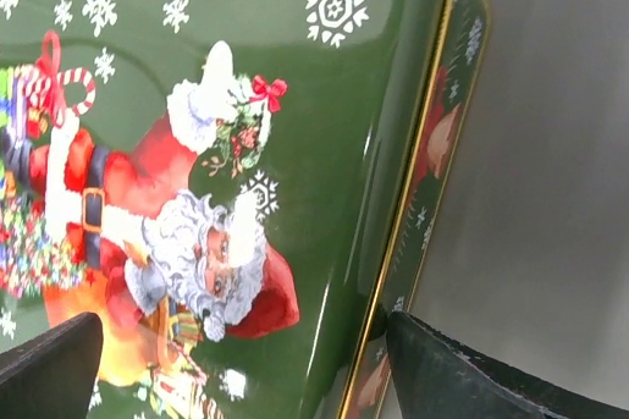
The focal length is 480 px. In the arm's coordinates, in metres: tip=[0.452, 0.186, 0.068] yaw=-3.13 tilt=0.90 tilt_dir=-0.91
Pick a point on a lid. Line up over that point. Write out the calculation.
Lid: at (231, 108)
Spot straight below the gripper: (241, 323)
Error right in the picture ≈ 0.009 m (as if seen from straight overhead; perspective puts the point's pixel left of the landing spot)
Error up in the picture ≈ 0.062 m
Picture right, in the arm's axes = (cos(yaw), sin(yaw)) = (cos(-3.13), sin(-3.13)) = (-1.000, -0.012)
Picture up, in the arm's axes = (-sin(yaw), cos(yaw)) = (0.012, -1.000)
Move = error right × picture right + error up × picture up = 0.009 × (-1.000, -0.012) + 0.062 × (0.012, -1.000) = (-0.008, -0.062) m
New position = tip + move = (0.452, 0.186) + (-0.008, -0.062) = (0.444, 0.124) m
Length of the move = √((-0.008)² + (-0.062)²) = 0.063 m
Lined up before the move (within 0.02 m)? 0.063 ≥ 0.02, so no
